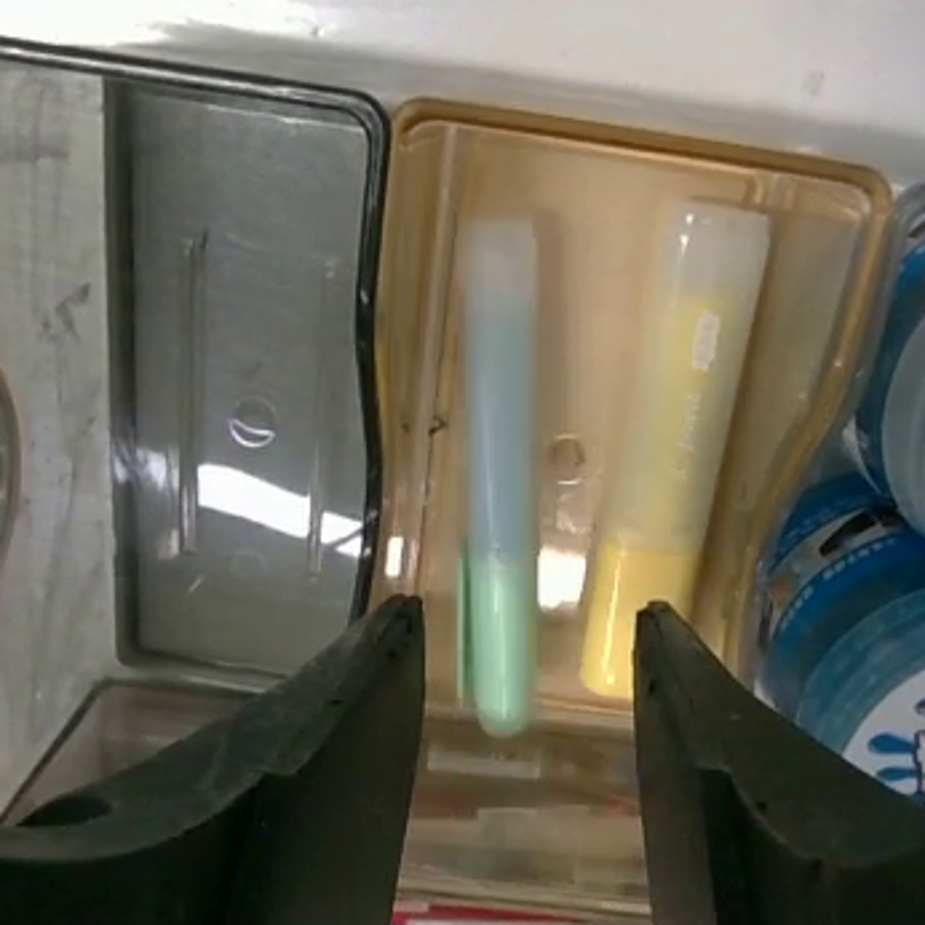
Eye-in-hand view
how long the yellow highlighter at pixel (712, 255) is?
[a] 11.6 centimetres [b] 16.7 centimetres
[a] 11.6 centimetres

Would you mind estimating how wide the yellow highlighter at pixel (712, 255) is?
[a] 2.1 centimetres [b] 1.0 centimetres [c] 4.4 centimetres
[a] 2.1 centimetres

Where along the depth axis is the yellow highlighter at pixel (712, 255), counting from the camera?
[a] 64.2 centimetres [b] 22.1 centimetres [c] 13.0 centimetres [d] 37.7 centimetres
[b] 22.1 centimetres

